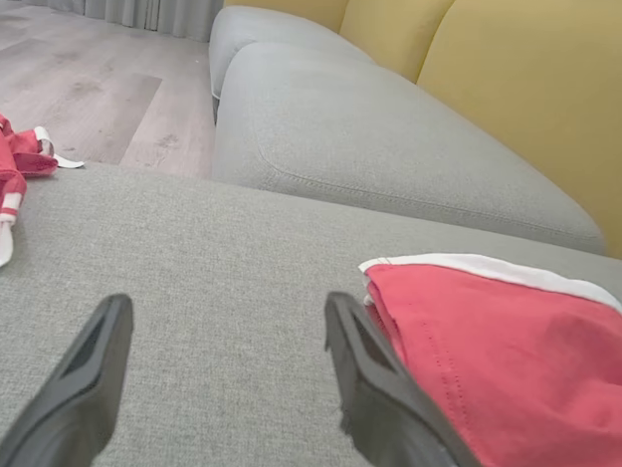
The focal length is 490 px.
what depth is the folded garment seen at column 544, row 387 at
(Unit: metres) 0.229 m
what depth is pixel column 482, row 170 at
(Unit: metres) 0.787 m
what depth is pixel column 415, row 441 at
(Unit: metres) 0.072 m
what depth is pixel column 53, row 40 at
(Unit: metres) 2.415 m
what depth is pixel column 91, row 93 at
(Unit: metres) 1.810 m
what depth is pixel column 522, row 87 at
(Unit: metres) 1.168 m
